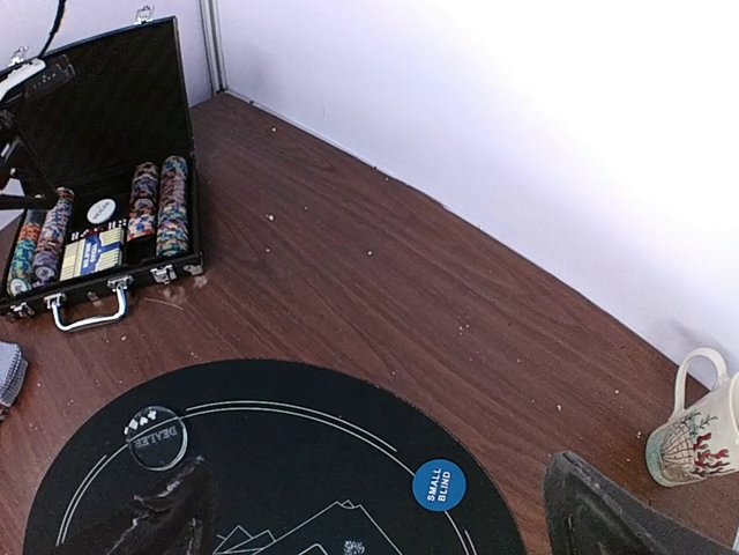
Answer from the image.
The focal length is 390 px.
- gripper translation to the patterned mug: 0.301 m to the right; 0.167 m down; 0.110 m forward
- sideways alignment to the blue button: 0.057 m to the right
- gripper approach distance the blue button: 0.151 m
